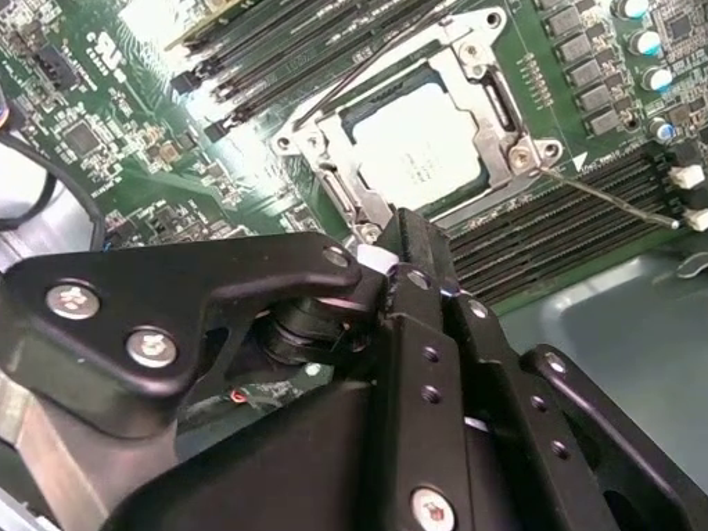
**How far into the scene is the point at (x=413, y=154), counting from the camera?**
0.221 m

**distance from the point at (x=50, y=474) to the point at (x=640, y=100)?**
0.227 m

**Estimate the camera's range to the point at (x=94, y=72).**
0.225 m

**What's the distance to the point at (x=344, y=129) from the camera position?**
0.220 m

